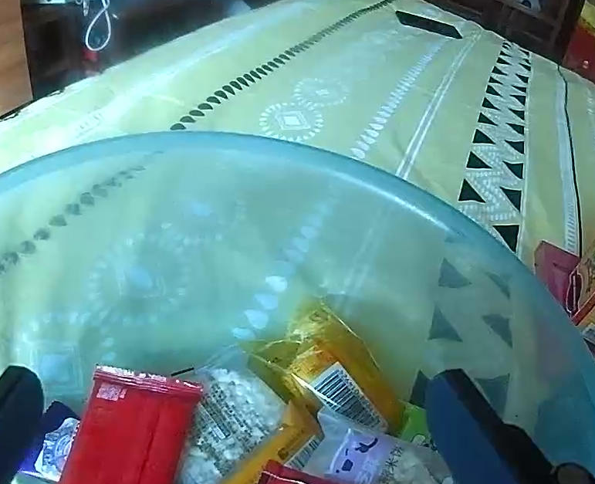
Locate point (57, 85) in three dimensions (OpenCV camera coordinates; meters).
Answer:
(-0.684, -0.465, 1.198)

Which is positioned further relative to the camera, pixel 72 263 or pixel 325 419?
pixel 72 263

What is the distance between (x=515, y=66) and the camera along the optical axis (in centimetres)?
94.5

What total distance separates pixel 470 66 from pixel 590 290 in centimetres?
62.0

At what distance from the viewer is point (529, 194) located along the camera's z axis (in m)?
0.561

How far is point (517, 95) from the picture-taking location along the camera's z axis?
813 millimetres

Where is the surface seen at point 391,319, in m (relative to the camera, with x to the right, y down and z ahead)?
(0.068, 0.055, 0.333)

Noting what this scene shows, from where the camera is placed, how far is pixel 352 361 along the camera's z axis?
0.282 m

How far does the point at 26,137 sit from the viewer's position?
425 millimetres

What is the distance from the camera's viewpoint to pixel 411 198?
0.937 feet

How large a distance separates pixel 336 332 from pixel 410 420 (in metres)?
0.074

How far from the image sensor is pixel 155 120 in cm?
49.4

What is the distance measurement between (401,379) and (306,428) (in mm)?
111

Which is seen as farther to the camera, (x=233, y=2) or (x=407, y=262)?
(x=233, y=2)

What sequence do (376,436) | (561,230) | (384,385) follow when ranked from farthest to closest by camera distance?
(561,230), (384,385), (376,436)

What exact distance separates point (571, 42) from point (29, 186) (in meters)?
1.859

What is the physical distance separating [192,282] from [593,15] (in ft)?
5.778

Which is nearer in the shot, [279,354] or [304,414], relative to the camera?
[304,414]

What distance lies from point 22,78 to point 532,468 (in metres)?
1.218

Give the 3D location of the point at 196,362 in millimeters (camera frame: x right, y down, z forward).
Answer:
(-66, 80, 301)

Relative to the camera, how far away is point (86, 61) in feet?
3.802

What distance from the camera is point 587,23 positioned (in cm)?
137.0

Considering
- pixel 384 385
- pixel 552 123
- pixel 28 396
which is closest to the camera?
pixel 28 396
